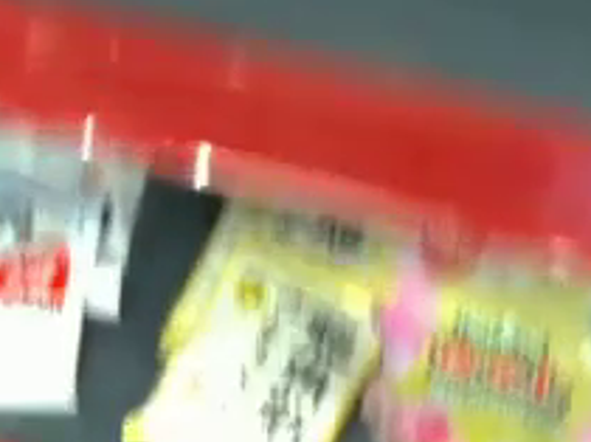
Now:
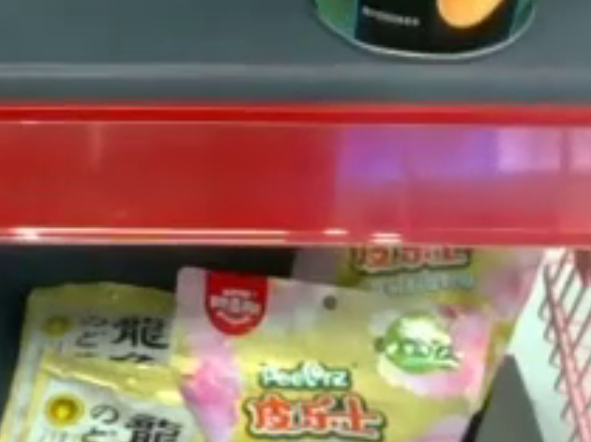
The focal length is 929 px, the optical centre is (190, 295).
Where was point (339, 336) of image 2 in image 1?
[548, 309]
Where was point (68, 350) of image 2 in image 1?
[266, 234]
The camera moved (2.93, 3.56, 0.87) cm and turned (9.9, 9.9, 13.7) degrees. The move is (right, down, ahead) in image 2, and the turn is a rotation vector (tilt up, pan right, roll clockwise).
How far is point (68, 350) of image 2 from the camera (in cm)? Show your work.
In image 1: (266, 234)
Lens distortion: small
Corrected for the turn = (266, 234) rotated by (-9.9, -9.9, -13.7) degrees = (109, 397)
Shift in y = 397 - 350 = 47 px
Pixels from centre = 397 - 295 = 102 px
Depth = (focal length × move down - pixels from centre × move ahead) / shift = (929 × 3.56 - 102 × 0.87) / 47 = (3307.24 - 88.74) / 47 = 3218.5 / 47 = 68.5 cm
